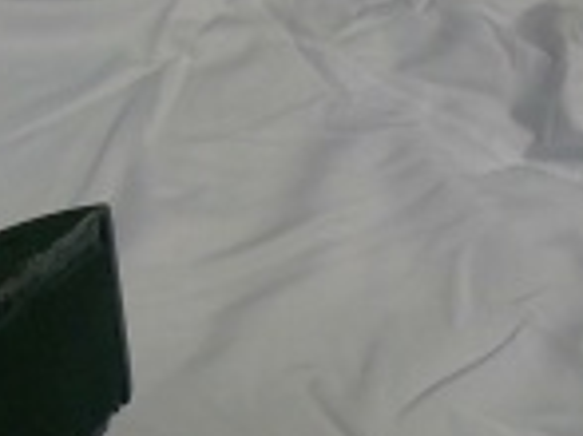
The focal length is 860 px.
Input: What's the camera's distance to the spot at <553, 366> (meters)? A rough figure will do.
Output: The depth is 0.19 m.
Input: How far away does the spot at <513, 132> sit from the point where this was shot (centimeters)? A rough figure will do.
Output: Around 25 cm.
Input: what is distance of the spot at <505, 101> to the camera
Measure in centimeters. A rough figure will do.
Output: It's 26 cm away.
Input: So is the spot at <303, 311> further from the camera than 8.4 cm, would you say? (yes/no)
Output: yes
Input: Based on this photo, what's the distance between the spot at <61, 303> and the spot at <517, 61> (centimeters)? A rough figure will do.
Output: Just about 23 cm.
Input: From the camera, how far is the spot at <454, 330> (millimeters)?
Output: Looks like 201 mm.
